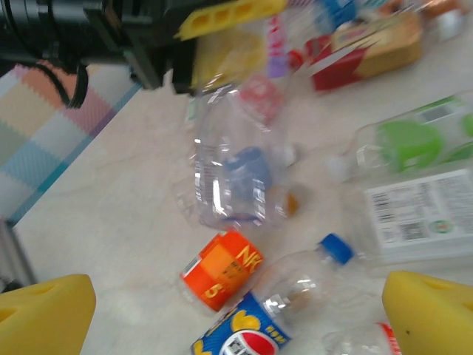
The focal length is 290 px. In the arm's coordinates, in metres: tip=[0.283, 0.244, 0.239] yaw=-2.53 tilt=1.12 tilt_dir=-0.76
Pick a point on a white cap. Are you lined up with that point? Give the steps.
White cap: pixel (448, 24)
Where the gripper would land, going straight down: (330, 349)
Gap right in the picture ~ 0.211 m
Gap up in the picture ~ 0.333 m
Picture right, in the arm's axes = (cos(yaw), sin(yaw)) = (cos(-2.53), sin(-2.53)) = (-0.819, -0.574)
Picture up, in the arm's axes = (-sin(yaw), cos(yaw)) = (0.574, -0.819)
Move = gap right * picture right + gap up * picture up = 0.211 * (-0.819, -0.574) + 0.333 * (0.574, -0.819) = (0.018, -0.394) m
Target = tip + move = (0.283, 0.244) + (0.018, -0.394) = (0.301, -0.150) m
Distance to move = sqrt(0.018**2 + (-0.394)**2) = 0.394 m
Lined up (within 0.02 m)? 0.394 >= 0.02, so no
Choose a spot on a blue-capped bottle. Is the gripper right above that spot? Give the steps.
Blue-capped bottle: pixel (293, 290)
Where the gripper would land, going straight down: (330, 349)
Gap right in the picture ~ -0.026 m
Gap up in the picture ~ 0.052 m
Picture right, in the arm's axes = (cos(yaw), sin(yaw)) = (cos(-2.53), sin(-2.53)) = (-0.819, -0.574)
Picture up, in the arm's axes = (-sin(yaw), cos(yaw)) = (0.574, -0.819)
Move = gap right * picture right + gap up * picture up = -0.026 * (-0.819, -0.574) + 0.052 * (0.574, -0.819) = (0.051, -0.028) m
Target = tip + move = (0.283, 0.244) + (0.051, -0.028) = (0.334, 0.216) m
Distance to move = sqrt(0.051**2 + (-0.028)**2) = 0.058 m
Lined up (within 0.02 m)? 0.058 >= 0.02, so no
